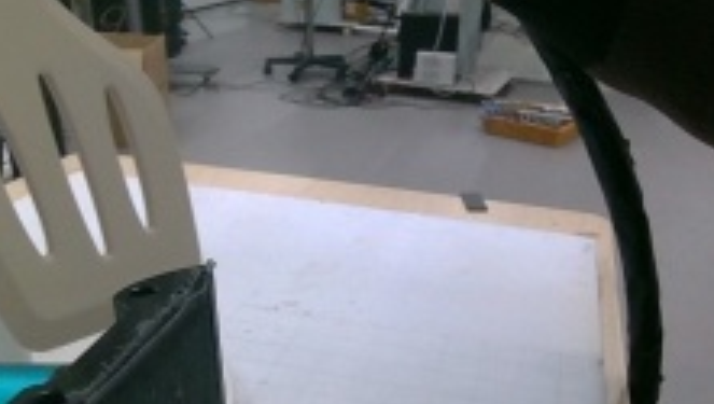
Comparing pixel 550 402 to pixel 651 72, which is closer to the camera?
pixel 651 72

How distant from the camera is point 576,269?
53.9 centimetres

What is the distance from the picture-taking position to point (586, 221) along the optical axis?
2.057 ft

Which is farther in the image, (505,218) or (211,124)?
(211,124)

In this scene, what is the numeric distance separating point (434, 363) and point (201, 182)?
355 millimetres

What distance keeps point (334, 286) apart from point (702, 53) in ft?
0.98

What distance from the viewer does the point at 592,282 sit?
1.695 feet

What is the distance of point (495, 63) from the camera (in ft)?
13.42

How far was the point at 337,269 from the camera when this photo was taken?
0.53 meters

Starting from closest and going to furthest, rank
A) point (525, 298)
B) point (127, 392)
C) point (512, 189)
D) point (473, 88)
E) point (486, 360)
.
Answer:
point (127, 392) < point (486, 360) < point (525, 298) < point (512, 189) < point (473, 88)

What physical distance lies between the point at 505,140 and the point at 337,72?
1133 millimetres

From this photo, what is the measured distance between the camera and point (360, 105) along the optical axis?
351.7 centimetres

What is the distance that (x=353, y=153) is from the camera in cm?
283.0

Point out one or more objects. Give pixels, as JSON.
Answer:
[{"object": "spatula blade", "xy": [53, 179]}]

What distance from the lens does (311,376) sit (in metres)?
0.40

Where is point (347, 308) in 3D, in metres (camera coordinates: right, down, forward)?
(-0.006, 0.073, 0.477)

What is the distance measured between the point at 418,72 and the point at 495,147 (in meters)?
0.83

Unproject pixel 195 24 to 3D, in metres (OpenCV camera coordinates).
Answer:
(-1.007, -1.110, 4.662)
